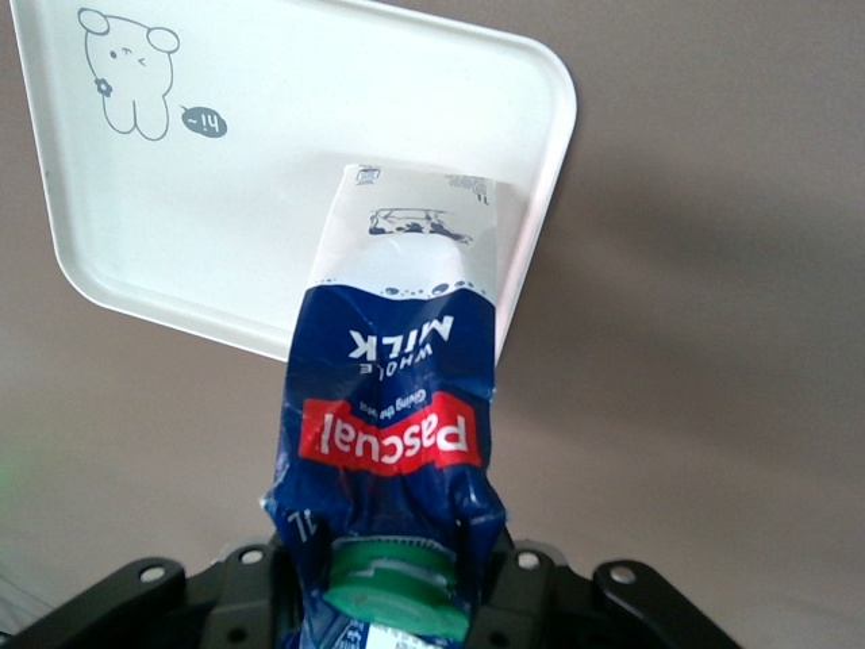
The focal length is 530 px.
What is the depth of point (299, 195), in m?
0.316
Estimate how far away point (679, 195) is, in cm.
27.4
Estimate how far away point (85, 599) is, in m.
0.103
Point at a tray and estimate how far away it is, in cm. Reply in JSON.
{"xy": [199, 125], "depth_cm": 30.7}
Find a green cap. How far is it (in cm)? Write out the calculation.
Pixel: (395, 584)
Edges: (330, 571), (451, 597)
Size in pixels = √((451 − 330)² + (597 − 571)²) = 124 px
Physical size ≈ 2.8 cm
Depth = focal length × physical size / size in pixels = 530 × 2.8 / 124 = 12.0 cm
